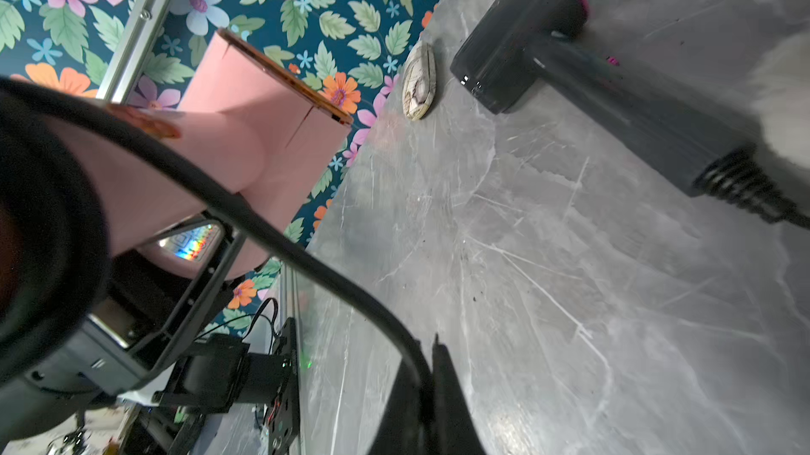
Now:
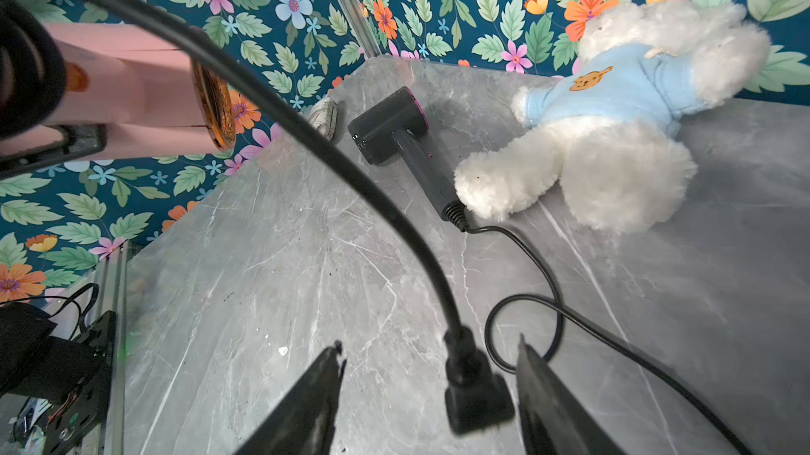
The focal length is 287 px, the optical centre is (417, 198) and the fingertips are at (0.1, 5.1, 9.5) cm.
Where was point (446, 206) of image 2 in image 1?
[708, 168]
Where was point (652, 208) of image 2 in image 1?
out of view
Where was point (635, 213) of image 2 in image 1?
out of view
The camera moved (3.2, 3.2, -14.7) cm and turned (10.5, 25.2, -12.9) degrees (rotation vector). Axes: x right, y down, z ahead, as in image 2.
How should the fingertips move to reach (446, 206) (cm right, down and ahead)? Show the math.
Same point in image 1: (708, 168)
Lens distortion: small
Corrected for the turn = (708, 168) rotated by (-10.5, -25.2, 12.9) degrees = (520, 260)
Disparity in x = 520 - 446 = 74 px
Pixels from centre = 520 - 417 = 103 px
Depth = (focal length * move right - pixels from centre * move ahead) / disparity = (287 * 3.2 - 103 * (-14.7)) / 74 = (918.4 - (-1514.1)) / 74 = 2432.5 / 74 = 32.9 cm
Right of the camera = (x - centre x) * depth / focal length = (446 - 417) * 32.9 / 287 = 3.3 cm
Down from the camera = (y - centre y) * depth / focal length = (206 - 198) * 32.9 / 287 = 0.9 cm
Offset = (right, down, depth) - fingertips = (3.3, 0.9, 32.9) - (0.1, 5.1, 9.5) = (3.2, -4.2, 23.4) cm
Between the fingers? no
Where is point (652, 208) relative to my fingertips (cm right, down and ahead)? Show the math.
Same point in image 1: out of view, so can't triangulate
Depth by eye: about 16.6 cm
Right of the camera = (x - centre x) * depth / focal length = (652 - 417) * 16.6 / 287 = 13.6 cm
Down from the camera = (y - centre y) * depth / focal length = (208 - 198) * 16.6 / 287 = 0.6 cm
Offset = (right, down, depth) - fingertips = (13.6, 0.6, 16.6) - (0.1, 5.1, 9.5) = (13.5, -4.5, 7.1) cm
Between the fingers? no
